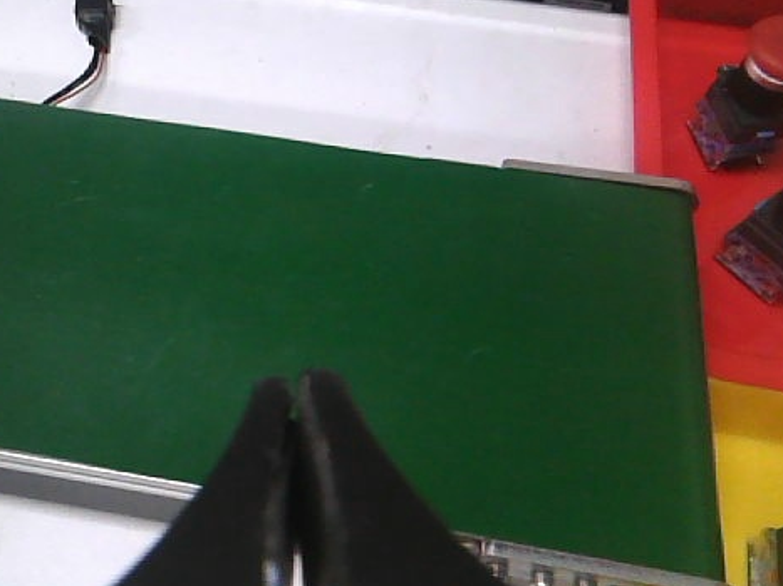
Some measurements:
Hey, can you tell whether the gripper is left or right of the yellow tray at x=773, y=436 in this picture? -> left
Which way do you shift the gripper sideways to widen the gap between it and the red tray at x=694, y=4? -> left
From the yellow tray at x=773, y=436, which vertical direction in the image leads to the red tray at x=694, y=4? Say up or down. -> up
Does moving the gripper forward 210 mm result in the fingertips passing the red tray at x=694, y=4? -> no
